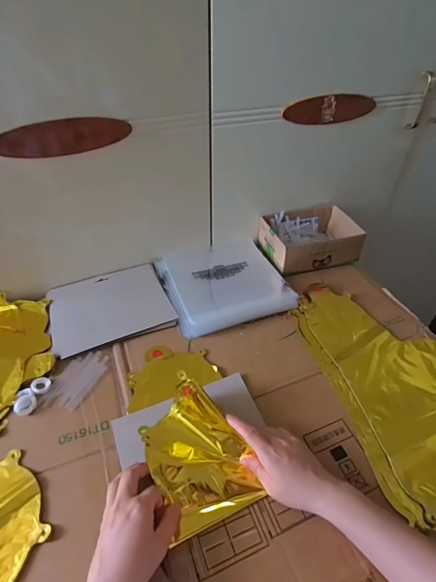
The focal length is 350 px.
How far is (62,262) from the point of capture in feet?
2.92

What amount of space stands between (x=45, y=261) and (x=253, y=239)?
512 mm

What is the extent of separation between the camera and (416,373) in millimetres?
553

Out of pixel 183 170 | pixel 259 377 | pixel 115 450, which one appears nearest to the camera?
pixel 115 450

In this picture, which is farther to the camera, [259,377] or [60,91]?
[60,91]

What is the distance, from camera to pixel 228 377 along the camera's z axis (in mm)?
536

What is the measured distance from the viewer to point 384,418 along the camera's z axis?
49.7cm

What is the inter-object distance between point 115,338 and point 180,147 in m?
0.38

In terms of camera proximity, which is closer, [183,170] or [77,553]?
[77,553]

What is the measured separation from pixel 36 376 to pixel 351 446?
0.46 m

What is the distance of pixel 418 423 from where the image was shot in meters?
0.49

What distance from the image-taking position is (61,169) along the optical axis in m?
0.85

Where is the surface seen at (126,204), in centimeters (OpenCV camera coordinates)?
(-18.4, -17.3, 71.3)

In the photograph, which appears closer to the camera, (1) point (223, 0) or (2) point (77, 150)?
(2) point (77, 150)

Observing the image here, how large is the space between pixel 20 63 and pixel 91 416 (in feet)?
3.21

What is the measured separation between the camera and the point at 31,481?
17.05 inches

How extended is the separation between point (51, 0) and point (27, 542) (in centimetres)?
113.8

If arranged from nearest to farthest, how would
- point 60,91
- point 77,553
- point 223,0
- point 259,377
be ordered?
1. point 77,553
2. point 259,377
3. point 223,0
4. point 60,91

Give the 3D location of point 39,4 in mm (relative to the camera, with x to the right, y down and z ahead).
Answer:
(-447, -716, 889)

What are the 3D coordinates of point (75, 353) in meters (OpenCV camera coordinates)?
(-0.227, 0.100, 0.569)

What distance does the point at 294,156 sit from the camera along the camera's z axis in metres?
0.69

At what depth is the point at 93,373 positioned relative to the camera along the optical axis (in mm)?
545

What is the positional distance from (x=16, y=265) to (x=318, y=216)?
0.71 meters
